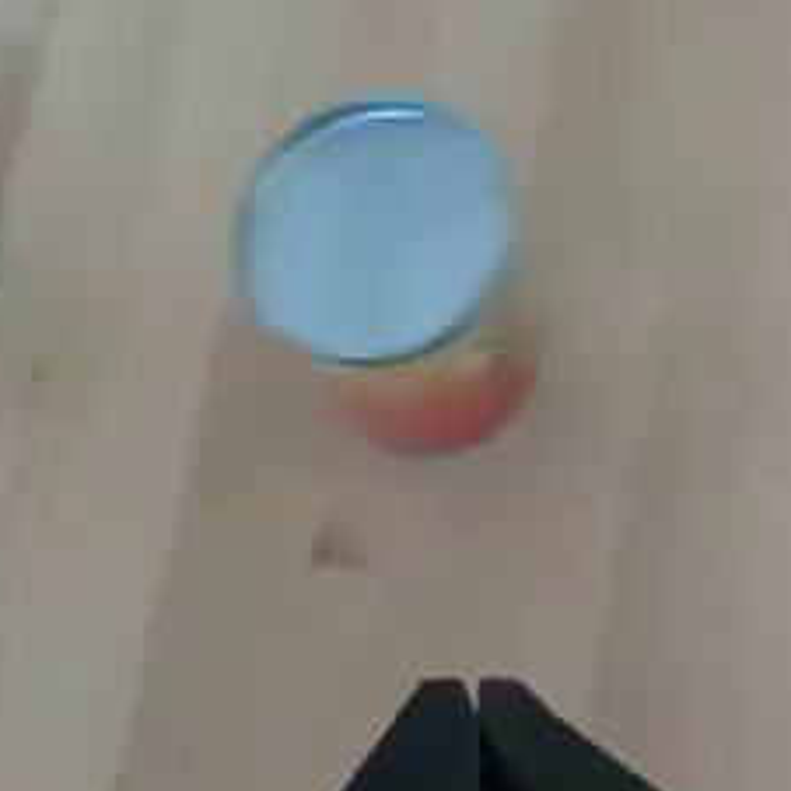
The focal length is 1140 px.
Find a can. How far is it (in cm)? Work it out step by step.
Pixel: (379, 197)
Edges: (244, 289), (509, 268)
Apparent size = √((509 - 244)² + (289 - 268)²) = 266 px
Actual size ≈ 6.6 cm
Distance = focal length · actual size / apparent size = 1140 · 6.6 / 266 = 28.3 cm
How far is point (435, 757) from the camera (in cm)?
8.8
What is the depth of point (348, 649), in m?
0.358
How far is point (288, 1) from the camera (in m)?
0.401
